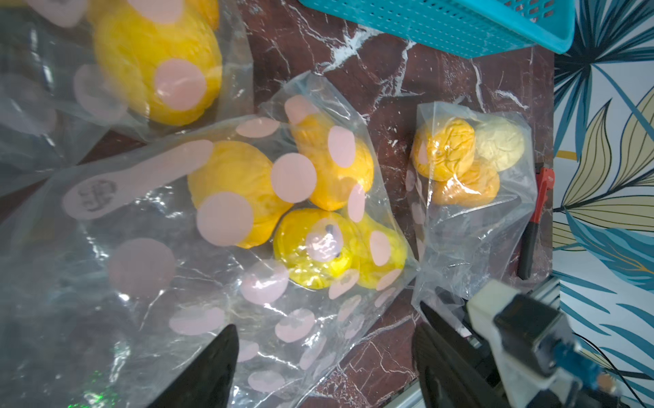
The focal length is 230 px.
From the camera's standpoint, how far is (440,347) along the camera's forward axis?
0.254ft

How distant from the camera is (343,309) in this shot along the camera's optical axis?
0.181m

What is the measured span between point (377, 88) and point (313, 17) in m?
0.095

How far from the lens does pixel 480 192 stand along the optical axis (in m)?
0.274

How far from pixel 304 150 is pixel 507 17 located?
8.61 inches

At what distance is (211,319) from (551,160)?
0.717 meters

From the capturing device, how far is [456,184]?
0.262 m

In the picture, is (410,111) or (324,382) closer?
(324,382)

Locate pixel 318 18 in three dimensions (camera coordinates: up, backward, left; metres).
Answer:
(0.172, -0.227, 0.008)

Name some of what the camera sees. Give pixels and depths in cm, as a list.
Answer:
- bright yellow pear-shaped fruit (314, 247): 13.6 cm

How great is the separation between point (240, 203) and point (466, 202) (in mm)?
266

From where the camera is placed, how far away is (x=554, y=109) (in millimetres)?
542

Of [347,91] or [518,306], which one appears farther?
[347,91]

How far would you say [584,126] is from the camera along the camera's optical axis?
19.81 inches

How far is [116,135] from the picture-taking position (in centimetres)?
16.1

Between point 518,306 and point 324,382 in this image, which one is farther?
point 324,382

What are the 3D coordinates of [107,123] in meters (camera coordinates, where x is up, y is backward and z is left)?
(0.042, -0.129, 0.124)

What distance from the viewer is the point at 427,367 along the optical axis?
84 millimetres
